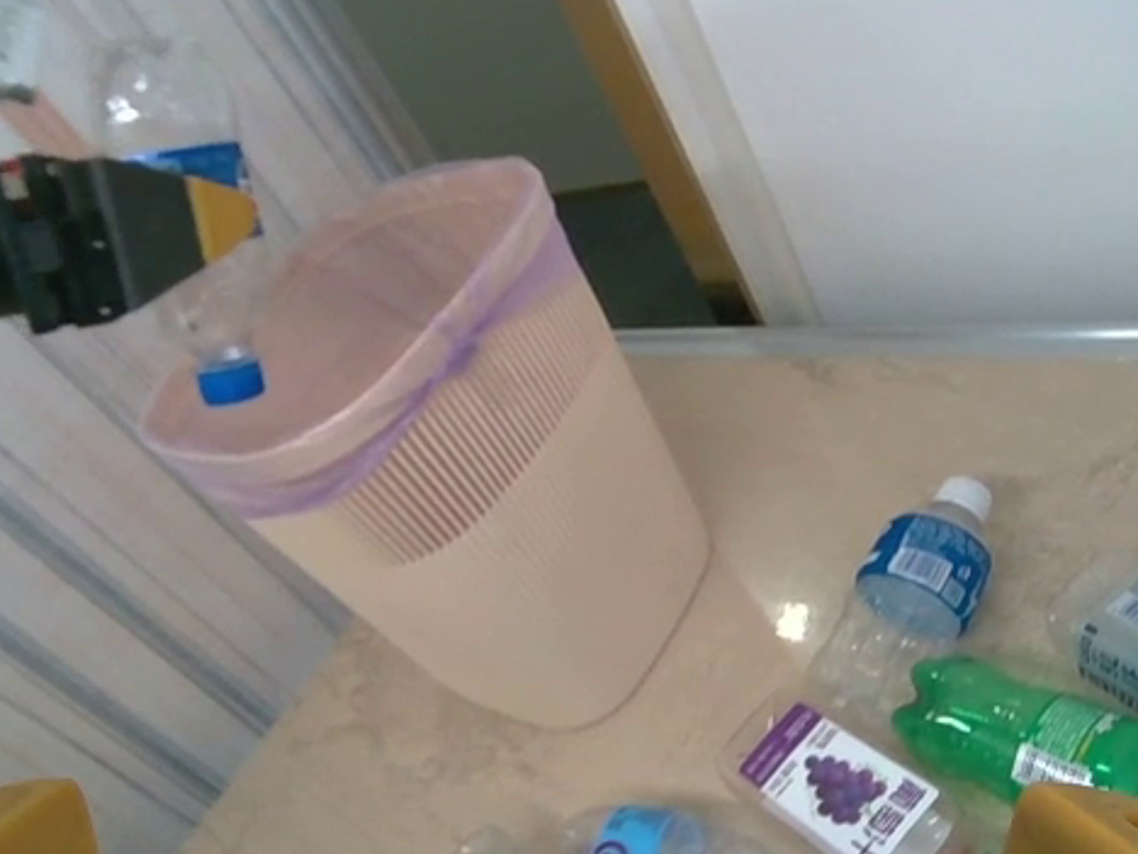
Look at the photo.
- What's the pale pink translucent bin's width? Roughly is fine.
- 23cm
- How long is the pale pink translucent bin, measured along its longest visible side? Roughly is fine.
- 35cm
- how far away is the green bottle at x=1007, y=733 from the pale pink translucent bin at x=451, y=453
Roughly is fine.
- 30cm
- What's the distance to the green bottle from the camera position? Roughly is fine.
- 44cm
